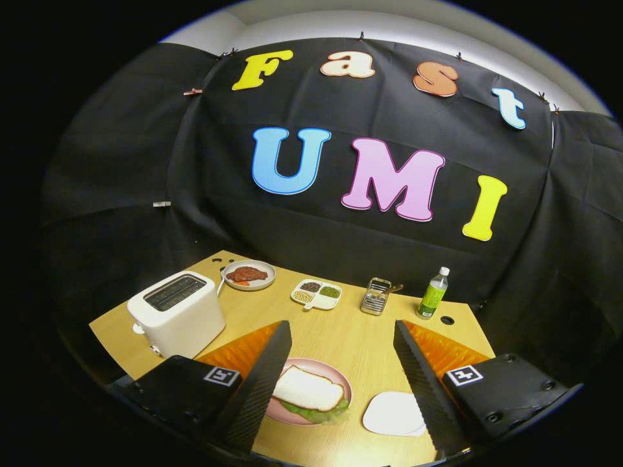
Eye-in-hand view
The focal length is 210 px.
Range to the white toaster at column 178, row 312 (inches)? 12.7
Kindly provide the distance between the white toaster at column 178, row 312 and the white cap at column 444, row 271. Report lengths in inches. 27.2
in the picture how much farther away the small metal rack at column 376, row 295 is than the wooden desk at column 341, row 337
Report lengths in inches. 5.5
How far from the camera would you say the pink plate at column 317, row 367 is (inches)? 14.3
